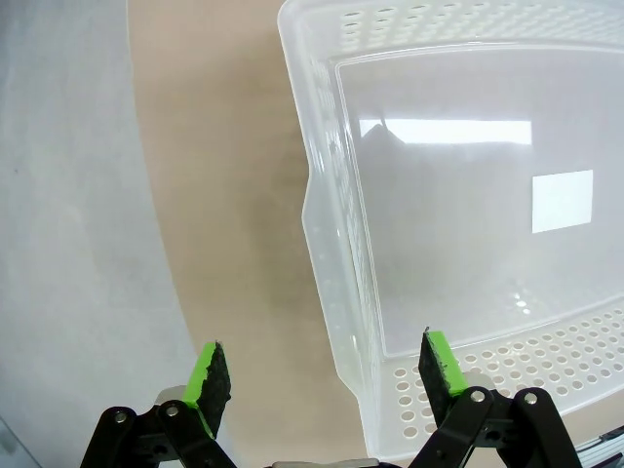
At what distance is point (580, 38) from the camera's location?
133mm

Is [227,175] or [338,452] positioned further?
[338,452]

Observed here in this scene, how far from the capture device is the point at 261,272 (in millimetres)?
206

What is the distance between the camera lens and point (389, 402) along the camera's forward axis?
7.59 inches

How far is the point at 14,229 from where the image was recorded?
1167mm

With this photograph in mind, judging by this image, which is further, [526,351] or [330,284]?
[526,351]

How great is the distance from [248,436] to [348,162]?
0.237m

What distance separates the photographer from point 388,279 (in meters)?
0.202

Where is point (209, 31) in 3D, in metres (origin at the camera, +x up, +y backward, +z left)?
(0.108, -0.157, 0.054)

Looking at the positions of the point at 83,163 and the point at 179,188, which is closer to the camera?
the point at 179,188

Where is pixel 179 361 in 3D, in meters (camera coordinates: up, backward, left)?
(-0.496, -1.311, 0.535)

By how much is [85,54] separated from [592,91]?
4.311ft

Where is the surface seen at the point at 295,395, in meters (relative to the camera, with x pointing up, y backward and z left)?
(-0.115, -0.242, 0.012)

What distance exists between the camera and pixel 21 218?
1.145 m

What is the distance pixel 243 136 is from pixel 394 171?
8.1 centimetres

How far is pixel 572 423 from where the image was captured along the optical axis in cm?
24.9

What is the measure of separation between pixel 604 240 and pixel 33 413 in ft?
9.641

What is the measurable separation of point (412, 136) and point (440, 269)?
0.258 feet

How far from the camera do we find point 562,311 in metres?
0.204

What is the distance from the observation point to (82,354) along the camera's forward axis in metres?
1.377

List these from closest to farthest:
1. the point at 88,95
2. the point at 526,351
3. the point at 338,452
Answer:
the point at 526,351 → the point at 338,452 → the point at 88,95

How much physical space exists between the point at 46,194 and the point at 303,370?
4.492ft

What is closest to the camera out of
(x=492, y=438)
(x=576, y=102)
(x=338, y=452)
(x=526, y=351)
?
(x=492, y=438)
